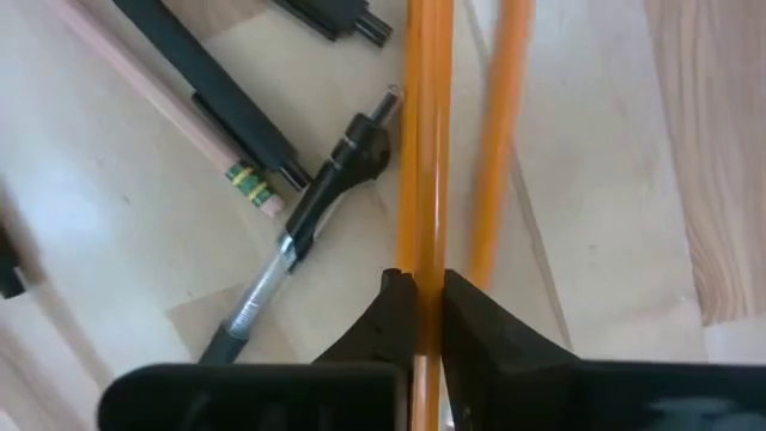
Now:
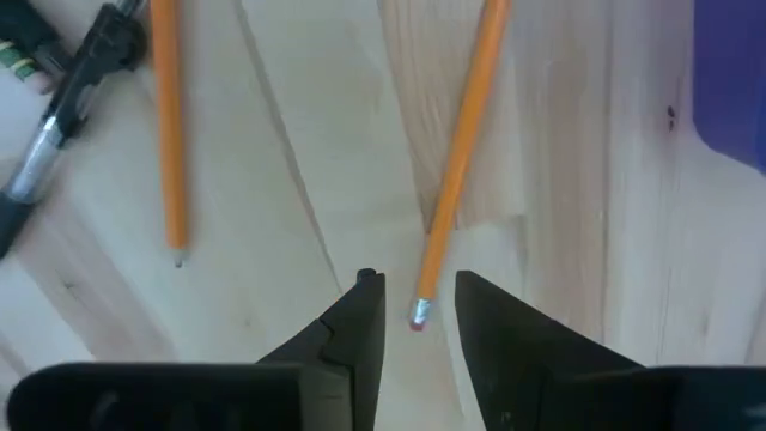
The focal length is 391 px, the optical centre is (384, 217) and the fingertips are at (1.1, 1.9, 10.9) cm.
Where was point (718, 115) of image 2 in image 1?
out of view
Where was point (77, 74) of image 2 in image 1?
[321, 189]
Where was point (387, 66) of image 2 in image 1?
[663, 133]
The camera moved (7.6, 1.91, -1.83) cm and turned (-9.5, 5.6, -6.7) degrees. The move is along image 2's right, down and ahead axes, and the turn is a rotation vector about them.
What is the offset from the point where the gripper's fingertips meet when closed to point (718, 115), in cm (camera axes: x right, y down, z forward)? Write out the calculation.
Match in image 1: out of view, so can't triangulate
Depth ≈ 13.2 cm
Right of the camera = (x − centre x) × depth / focal length = (718 − 384) × 13.2 / 391 = 11.3 cm
Down from the camera = (y − centre y) × depth / focal length = (115 − 217) × 13.2 / 391 = -3.4 cm
Offset = (right, down, depth) − fingertips = (11.3, -3.4, 13.2) − (1.1, 1.9, 10.9) = (10.2, -5.3, 2.3) cm
Is that point where the fingertips would close? no
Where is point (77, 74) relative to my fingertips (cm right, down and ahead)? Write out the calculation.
Match in image 1: (321, 189)
Lens distortion: small
Corrected for the turn = (321, 189) rotated by (9.5, -5.6, 6.7) degrees = (287, 111)
Disparity in x = 287 − 77 = 210 px
Pixels from centre = 287 − 384 = -97 px
Depth = (focal length × move right − pixels from centre × move ahead) / disparity = (391 × 7.6 − (-97) × (-1.83)) / 210 = (2971.6 − 177.51) / 210 = 2794.09 / 210 = 13.3 cm
Right of the camera ≈ -10.6 cm
Down from the camera ≈ -4.9 cm
Offset = (right, down, depth) − fingertips = (-10.6, -4.9, 13.3) − (1.1, 1.9, 10.9) = (-11.7, -6.8, 2.4) cm
Is that point where the fingertips would close? no
